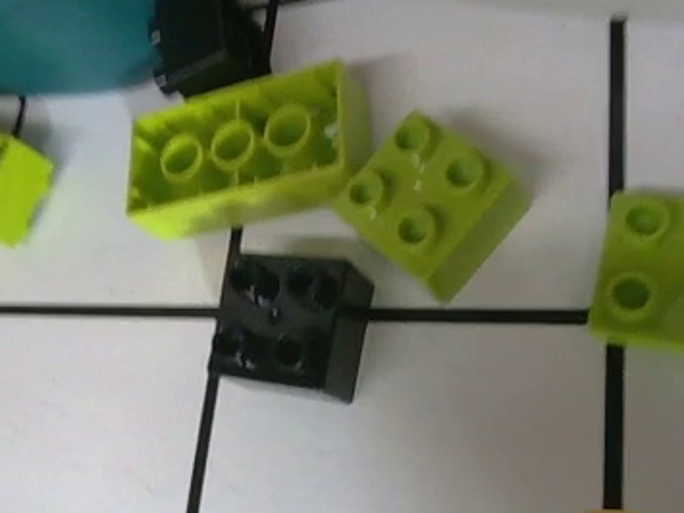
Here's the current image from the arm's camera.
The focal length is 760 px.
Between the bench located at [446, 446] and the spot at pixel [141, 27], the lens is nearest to the bench located at [446, 446].
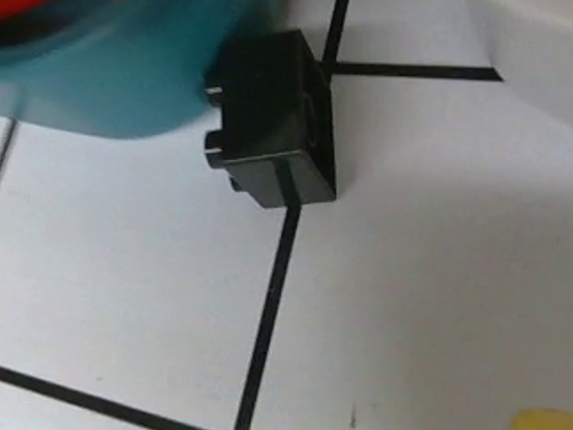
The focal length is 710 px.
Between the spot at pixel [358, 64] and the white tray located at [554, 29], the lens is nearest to the white tray located at [554, 29].
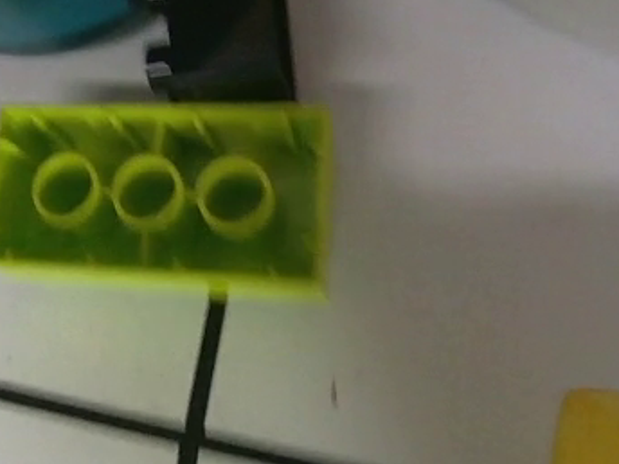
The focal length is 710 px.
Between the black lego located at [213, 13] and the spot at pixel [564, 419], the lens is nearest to the spot at pixel [564, 419].
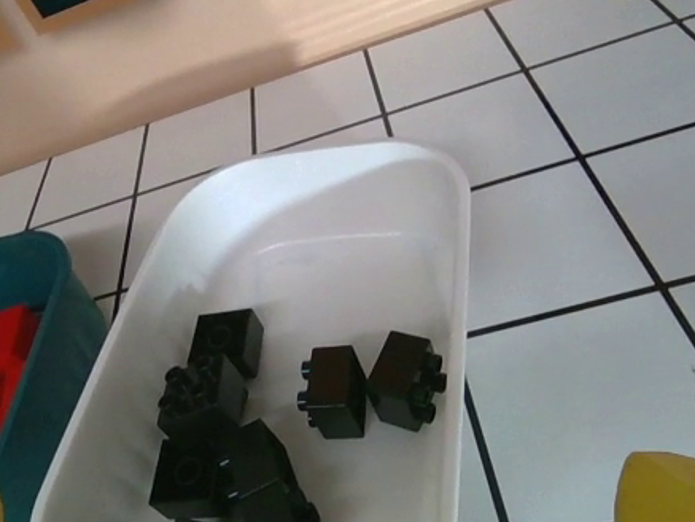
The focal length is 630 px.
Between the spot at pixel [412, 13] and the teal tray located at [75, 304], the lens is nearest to the teal tray located at [75, 304].
